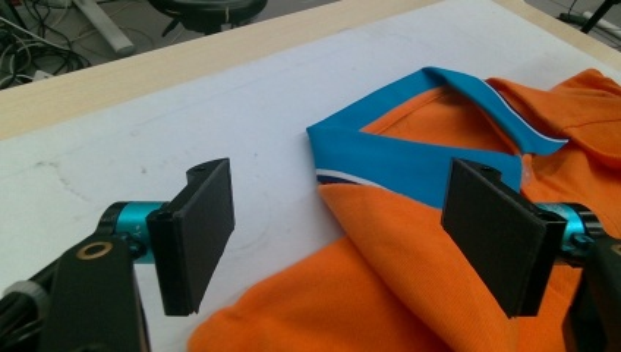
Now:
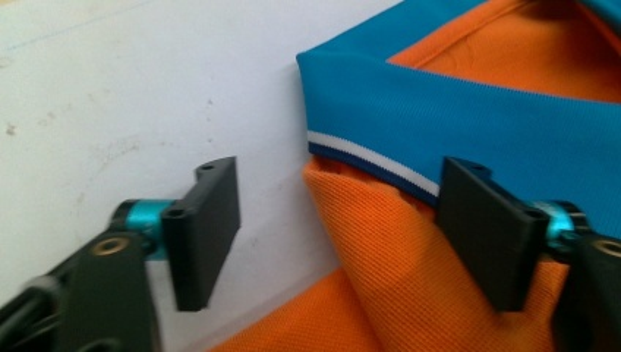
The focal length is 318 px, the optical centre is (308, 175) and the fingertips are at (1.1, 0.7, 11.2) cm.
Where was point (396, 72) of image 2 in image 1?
[365, 136]
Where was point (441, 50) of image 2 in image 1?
[391, 124]
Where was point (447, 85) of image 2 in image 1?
[394, 145]
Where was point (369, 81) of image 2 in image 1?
[350, 142]
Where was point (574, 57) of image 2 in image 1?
[471, 127]
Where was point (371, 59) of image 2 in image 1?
[350, 129]
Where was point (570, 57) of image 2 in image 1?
[468, 127]
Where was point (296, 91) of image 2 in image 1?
[307, 148]
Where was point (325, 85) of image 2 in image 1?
[325, 144]
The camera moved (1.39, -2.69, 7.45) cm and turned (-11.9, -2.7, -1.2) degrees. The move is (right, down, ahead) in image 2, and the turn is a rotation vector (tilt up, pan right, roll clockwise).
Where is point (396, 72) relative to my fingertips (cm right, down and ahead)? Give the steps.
In image 1: (365, 136)
Lens distortion: small
Without the rotation = (365, 136) rotated by (11.9, 2.7, 1.2) degrees = (385, 67)
Disparity in x = 385 − 396 = -11 px
Pixels from centre = 385 − 308 = 77 px
Depth = (focal length × move right − pixels from centre × move ahead) / disparity = (318 × 1.39 − 77 × 7.45) / (-11) = (442.02 − 573.65) / (-11) = -131.63 / (-11) = 12.0 cm
Right of the camera = (x − centre x) × depth / focal length = (396 − 308) × 12.0 / 318 = 3.3 cm
Down from the camera = (y − centre y) × depth / focal length = (72 − 175) × 12.0 / 318 = -3.9 cm
Offset = (right, down, depth) − fingertips = (3.3, -3.9, 12.0) − (1.1, 0.7, 11.2) = (2.2, -4.6, 0.8) cm
Between the fingers? no
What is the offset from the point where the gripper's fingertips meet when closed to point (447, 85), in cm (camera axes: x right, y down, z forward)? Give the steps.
In image 1: (394, 145)
Lens distortion: small
Without the rotation = (394, 145) rotated by (11.9, 2.7, 1.2) degrees = (416, 77)
Disparity in x = 416 − 447 = -31 px
Pixels from centre = 416 − 308 = 108 px
Depth = (focal length × move right − pixels from centre × move ahead) / disparity = (318 × 1.39 − 108 × 7.45) / (-31) = (442.02 − 804.6) / (-31) = -362.58 / (-31) = 11.7 cm
Right of the camera = (x − centre x) × depth / focal length = (447 − 308) × 11.7 / 318 = 5.1 cm
Down from the camera = (y − centre y) × depth / focal length = (85 − 175) × 11.7 / 318 = -3.3 cm
Offset = (right, down, depth) − fingertips = (5.1, -3.3, 11.7) − (1.1, 0.7, 11.2) = (4.0, -4.0, 0.5) cm
Between the fingers? no
